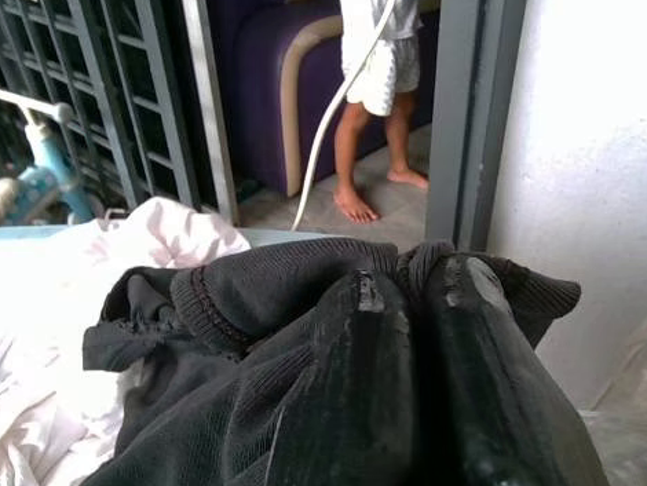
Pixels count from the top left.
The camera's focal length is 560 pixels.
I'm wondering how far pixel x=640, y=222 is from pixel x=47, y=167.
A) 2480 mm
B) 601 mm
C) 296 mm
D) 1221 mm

D

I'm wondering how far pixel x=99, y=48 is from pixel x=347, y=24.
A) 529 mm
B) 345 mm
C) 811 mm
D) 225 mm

A

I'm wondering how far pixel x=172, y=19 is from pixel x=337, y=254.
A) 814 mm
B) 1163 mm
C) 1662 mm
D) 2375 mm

B

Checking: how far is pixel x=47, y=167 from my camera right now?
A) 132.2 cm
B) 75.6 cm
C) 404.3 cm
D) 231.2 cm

A

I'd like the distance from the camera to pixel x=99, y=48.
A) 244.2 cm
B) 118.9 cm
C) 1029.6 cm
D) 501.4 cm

B

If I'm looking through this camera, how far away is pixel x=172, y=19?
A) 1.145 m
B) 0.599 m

A

